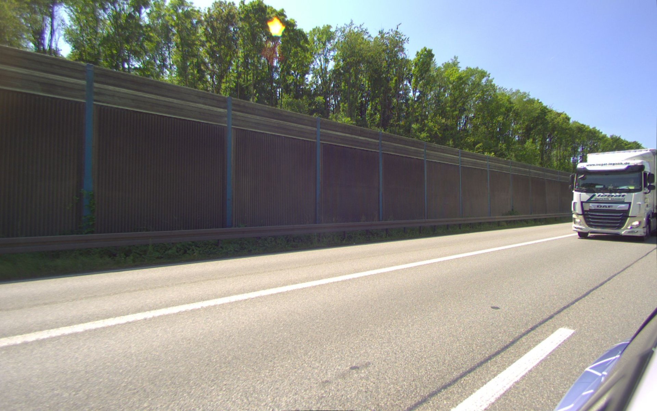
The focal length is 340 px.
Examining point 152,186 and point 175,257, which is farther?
point 152,186

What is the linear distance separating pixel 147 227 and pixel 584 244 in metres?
15.1

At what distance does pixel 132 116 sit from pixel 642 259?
14979 millimetres

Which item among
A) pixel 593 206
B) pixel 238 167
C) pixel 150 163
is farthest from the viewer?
pixel 593 206

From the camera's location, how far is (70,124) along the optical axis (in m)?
8.85

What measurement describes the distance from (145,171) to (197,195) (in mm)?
1663

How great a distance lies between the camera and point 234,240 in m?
10.7

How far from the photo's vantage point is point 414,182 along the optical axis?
1870 centimetres

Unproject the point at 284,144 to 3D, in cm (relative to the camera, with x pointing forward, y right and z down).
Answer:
(1318, -154, -214)

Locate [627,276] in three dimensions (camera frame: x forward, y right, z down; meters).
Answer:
(7.11, 6.35, 1.50)

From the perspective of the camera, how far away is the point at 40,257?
7.80 metres

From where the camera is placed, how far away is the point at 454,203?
21.3 meters

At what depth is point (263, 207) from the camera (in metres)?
12.5

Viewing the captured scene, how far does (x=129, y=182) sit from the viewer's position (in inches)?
381

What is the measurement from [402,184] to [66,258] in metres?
14.5

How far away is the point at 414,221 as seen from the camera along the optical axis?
1622 centimetres

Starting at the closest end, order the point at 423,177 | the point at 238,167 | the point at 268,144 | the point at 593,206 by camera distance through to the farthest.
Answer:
the point at 238,167
the point at 268,144
the point at 593,206
the point at 423,177

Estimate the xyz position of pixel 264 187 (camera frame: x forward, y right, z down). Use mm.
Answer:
(12587, -2218, -490)

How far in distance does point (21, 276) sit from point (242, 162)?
6.71 metres

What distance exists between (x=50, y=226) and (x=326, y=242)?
26.6 ft

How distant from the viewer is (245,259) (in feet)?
29.7

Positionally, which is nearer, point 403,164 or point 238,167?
point 238,167

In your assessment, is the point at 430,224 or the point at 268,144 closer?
the point at 268,144
